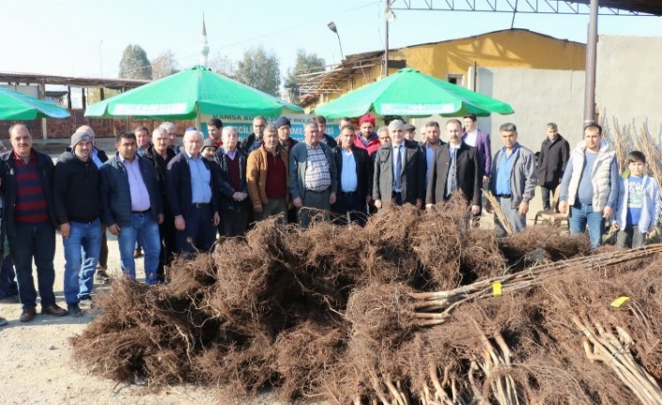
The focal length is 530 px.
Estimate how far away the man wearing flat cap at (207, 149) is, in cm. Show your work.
Edge pixels: (211, 139), (207, 159)
Real size ≈ 23.2 cm
Size in pixels = √((211 - 207)² + (159 - 139)²) = 20 px
Distance from the camera = focal length · real size / size in pixels = 530 · 23.2 / 20 = 614.8 cm
